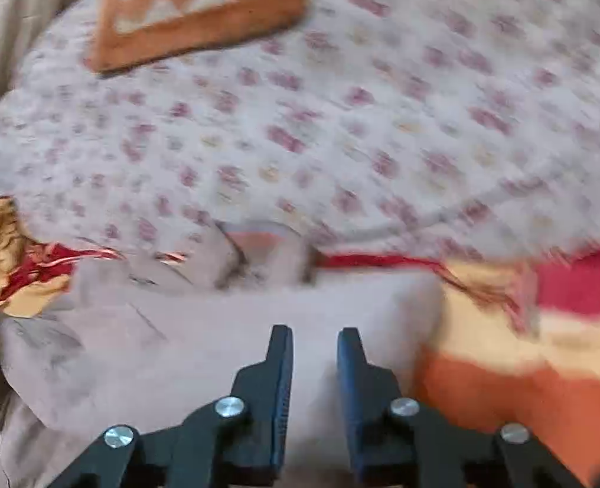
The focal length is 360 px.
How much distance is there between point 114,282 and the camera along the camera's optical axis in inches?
16.04

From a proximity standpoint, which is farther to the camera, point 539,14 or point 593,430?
point 539,14

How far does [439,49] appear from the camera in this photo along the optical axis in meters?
0.391

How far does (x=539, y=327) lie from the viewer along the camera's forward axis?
0.261 metres

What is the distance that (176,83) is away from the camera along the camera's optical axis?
491 mm

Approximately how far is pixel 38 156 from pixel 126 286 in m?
0.474

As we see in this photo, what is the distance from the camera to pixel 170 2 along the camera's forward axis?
1.486 ft

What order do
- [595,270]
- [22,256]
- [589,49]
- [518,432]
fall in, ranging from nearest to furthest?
[518,432] → [595,270] → [589,49] → [22,256]

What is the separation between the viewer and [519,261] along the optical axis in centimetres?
34.9

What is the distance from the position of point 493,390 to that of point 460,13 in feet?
1.430

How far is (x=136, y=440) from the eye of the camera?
65mm

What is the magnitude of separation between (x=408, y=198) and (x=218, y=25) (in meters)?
0.357

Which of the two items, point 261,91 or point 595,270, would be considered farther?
point 261,91

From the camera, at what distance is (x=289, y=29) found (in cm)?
42.9

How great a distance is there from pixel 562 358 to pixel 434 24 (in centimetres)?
40.9

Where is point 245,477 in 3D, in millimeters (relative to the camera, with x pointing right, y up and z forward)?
(-12, -50, 66)

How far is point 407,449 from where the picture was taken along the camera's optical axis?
0.222 feet

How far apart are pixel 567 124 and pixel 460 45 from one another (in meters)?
0.170

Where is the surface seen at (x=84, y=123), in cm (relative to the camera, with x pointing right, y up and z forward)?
(-40.6, 22.4, 56.5)

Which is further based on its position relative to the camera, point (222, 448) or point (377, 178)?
point (377, 178)

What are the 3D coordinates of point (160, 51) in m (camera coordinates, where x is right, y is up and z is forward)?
(-0.218, 0.298, 0.478)

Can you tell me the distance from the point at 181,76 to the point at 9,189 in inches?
21.12

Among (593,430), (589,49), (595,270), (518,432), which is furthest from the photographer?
(589,49)
